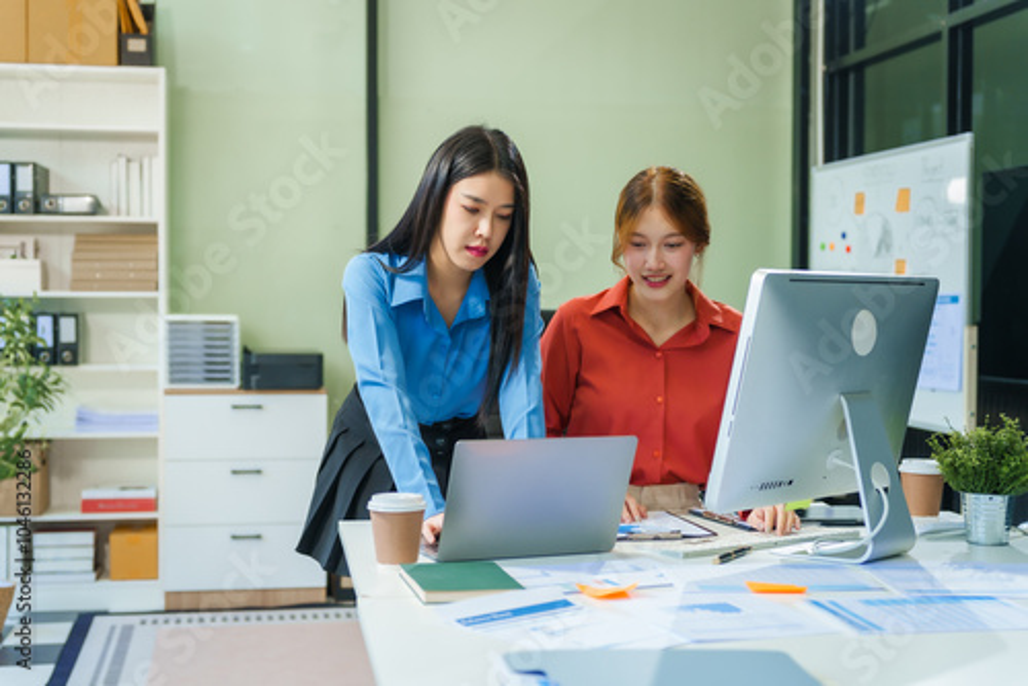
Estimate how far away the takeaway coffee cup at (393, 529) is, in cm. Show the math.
Edge pixels: (395, 492), (395, 565)
Actual size across the line of sight ≈ 10.7 cm
Apparent size = 565 - 492 = 73 px
Focal length ≈ 1090 px
Depth = focal length × actual size / apparent size = 1090 × 10.7 / 73 = 159.8 cm
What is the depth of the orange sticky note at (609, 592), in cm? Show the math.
Edge pixels: (577, 589), (634, 590)
Actual size across the line of sight ≈ 7.7 cm
Apparent size = √((634 - 577)² + (590 - 589)²) = 57 px
Depth = focal length × actual size / apparent size = 1090 × 7.7 / 57 = 147.2 cm
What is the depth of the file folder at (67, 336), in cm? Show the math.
Edge pixels: (67, 313), (67, 365)
Actual size across the line of sight ≈ 20.4 cm
Apparent size = 365 - 313 = 52 px
Depth = focal length × actual size / apparent size = 1090 × 20.4 / 52 = 427.6 cm
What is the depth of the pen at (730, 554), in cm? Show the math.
Edge pixels: (713, 562), (752, 547)
Actual size across the line of sight ≈ 6.5 cm
Apparent size = √((752 - 713)² + (562 - 547)²) = 42 px
Depth = focal length × actual size / apparent size = 1090 × 6.5 / 42 = 168.7 cm
